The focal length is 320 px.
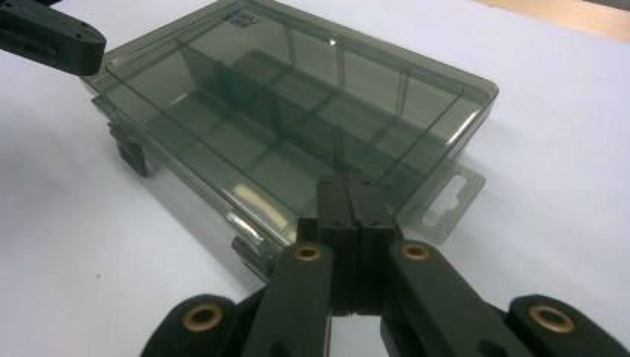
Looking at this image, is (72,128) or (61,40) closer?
(61,40)

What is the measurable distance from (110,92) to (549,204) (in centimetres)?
26.8

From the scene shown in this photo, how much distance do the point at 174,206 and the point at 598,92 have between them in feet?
0.944

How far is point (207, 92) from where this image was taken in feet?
0.803

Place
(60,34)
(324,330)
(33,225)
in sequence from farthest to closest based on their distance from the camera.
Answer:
(33,225) → (60,34) → (324,330)

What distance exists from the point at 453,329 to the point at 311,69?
0.229m

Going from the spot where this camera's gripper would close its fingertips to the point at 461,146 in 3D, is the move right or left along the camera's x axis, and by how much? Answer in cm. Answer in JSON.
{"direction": "right", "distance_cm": 6.2}

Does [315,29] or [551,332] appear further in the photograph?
[315,29]

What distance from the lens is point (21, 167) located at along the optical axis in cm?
21.9

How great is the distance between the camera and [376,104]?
8.78 inches

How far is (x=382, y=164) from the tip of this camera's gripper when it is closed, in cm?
8.9

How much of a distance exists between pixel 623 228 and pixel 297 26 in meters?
0.226

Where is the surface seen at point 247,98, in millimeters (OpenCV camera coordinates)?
(-44, -52, 212)

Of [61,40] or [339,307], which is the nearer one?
[339,307]

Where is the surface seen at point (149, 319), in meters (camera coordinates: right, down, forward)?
(-0.080, 0.068, 0.155)

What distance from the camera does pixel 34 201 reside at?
202mm

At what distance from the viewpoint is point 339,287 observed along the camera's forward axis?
0.080 metres

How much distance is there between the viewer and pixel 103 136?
9.13 inches

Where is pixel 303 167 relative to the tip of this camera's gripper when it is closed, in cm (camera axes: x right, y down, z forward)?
(-1.5, -1.3, 8.6)

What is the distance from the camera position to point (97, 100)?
0.644 ft

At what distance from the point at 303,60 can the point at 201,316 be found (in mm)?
226

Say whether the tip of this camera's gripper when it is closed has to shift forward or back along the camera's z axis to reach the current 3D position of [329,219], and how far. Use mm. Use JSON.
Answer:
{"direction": "back", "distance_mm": 31}

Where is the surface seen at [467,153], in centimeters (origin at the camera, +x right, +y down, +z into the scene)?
(9.4, -1.5, 19.8)

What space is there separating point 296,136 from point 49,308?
16.0cm

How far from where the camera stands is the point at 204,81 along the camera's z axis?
0.782ft

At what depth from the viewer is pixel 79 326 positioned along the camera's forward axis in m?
0.155

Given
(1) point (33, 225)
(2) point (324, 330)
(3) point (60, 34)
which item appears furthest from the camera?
(1) point (33, 225)
